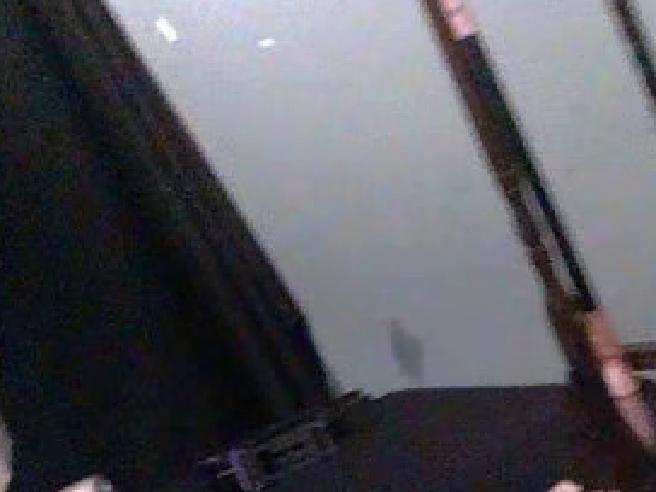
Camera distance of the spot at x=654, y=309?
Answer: 25.5 inches
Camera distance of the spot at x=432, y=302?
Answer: 35.1 inches
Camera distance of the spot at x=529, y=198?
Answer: 17.4 inches
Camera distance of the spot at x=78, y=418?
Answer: 40.9 inches
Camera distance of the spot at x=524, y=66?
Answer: 25.5 inches
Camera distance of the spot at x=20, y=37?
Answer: 43.7 inches
